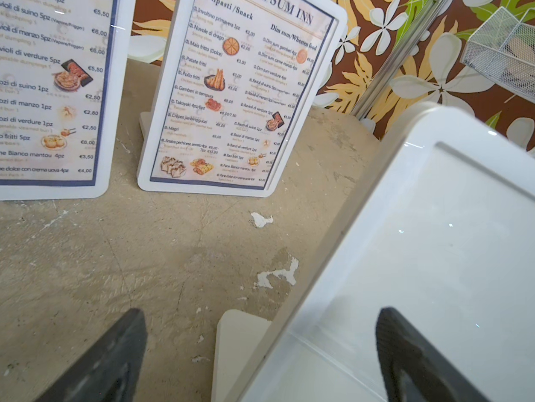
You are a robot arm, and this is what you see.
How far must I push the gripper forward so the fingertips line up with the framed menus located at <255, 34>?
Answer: 22 cm
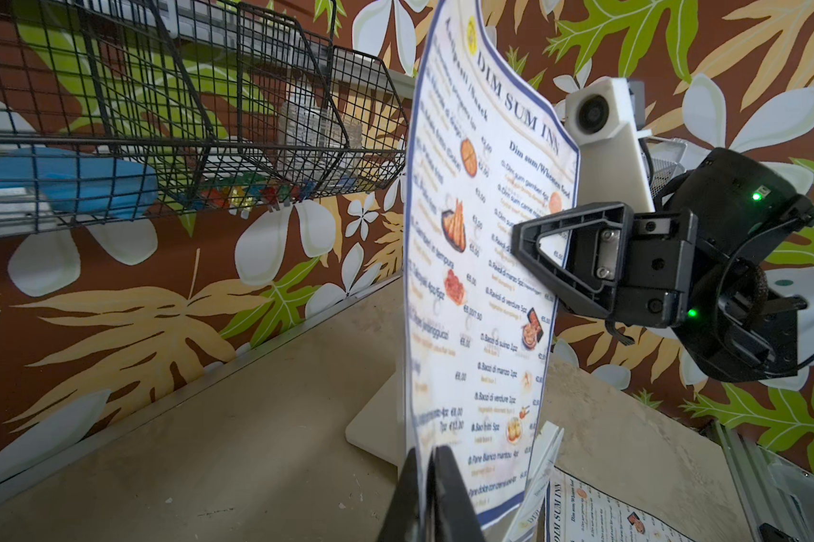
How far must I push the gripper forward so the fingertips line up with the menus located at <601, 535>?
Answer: 16 cm
